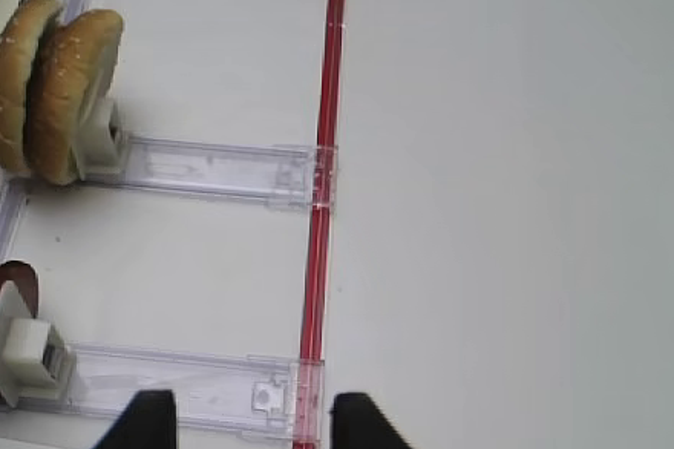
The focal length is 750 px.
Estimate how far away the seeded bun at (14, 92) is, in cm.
34.3
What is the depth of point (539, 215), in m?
0.398
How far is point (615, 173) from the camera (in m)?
0.412
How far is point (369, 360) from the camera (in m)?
0.355
